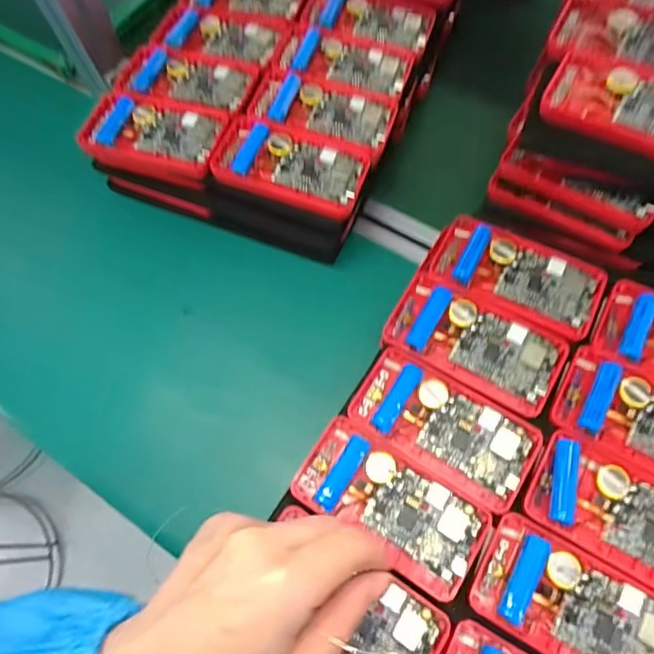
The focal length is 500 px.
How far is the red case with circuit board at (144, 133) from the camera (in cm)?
42.2
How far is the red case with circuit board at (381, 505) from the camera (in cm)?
33.2
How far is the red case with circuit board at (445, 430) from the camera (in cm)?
34.2
